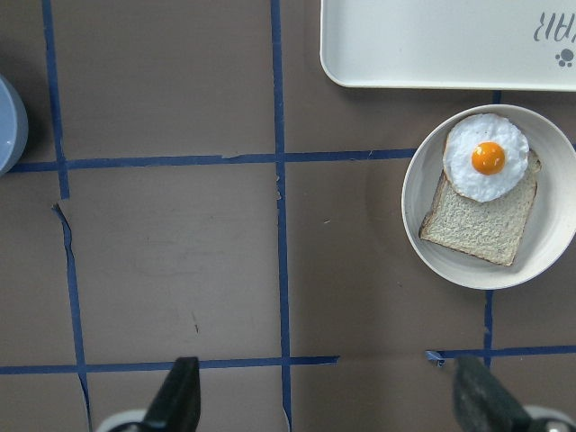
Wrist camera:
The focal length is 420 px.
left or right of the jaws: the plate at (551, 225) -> right
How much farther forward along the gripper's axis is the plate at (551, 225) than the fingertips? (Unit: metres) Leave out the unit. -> 0.31
